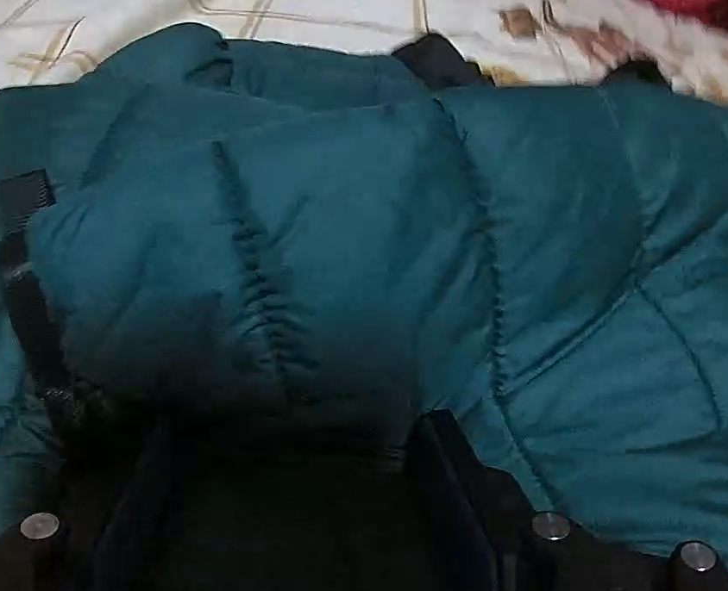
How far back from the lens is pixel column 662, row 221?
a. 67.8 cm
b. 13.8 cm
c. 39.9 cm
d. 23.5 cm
b
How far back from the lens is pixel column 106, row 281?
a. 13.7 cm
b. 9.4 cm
b
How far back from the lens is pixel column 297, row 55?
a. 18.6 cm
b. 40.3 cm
a
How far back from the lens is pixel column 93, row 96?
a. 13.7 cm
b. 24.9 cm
a
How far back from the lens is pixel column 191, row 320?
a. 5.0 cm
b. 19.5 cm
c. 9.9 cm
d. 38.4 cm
c
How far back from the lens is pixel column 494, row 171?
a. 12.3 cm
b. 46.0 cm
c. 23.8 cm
a
